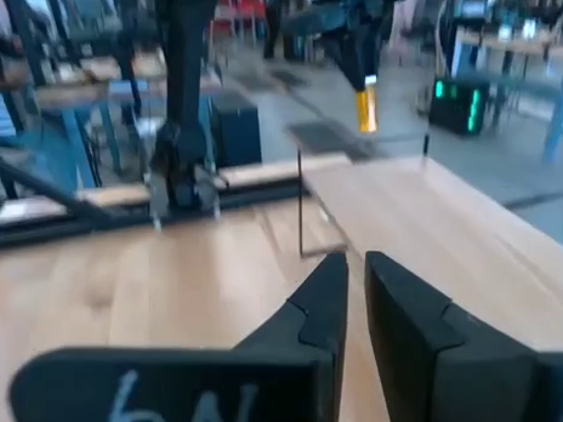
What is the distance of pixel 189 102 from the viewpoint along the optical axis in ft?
2.184

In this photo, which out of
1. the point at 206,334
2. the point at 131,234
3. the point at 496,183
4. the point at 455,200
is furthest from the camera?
the point at 496,183

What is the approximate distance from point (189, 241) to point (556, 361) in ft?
2.237

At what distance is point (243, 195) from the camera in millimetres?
805

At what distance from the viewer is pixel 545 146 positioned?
315.3cm

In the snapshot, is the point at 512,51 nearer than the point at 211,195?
No

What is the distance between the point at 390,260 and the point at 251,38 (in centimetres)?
564.2

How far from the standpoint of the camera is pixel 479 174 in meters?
2.842

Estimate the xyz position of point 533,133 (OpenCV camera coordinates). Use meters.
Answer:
(2.435, -0.746, 3.529)

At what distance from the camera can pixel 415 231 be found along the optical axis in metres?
0.404

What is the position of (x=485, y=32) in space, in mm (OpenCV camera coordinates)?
(2069, -1814, 3720)

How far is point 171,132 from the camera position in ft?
2.267

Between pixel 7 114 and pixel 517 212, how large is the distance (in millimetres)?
2963

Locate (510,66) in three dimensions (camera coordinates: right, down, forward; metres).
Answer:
(2.420, -1.537, 3.872)

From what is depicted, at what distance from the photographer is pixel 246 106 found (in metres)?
2.818

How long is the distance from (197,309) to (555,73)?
4.390 meters

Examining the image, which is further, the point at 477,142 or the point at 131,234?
the point at 477,142

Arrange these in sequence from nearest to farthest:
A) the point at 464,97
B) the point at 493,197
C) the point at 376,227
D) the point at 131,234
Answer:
the point at 376,227 → the point at 131,234 → the point at 493,197 → the point at 464,97

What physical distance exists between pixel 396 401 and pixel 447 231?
1.175 ft

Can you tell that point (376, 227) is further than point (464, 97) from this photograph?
No

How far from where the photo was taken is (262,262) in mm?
625

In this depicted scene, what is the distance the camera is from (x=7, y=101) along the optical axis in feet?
7.018

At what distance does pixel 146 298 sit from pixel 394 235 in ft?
1.191
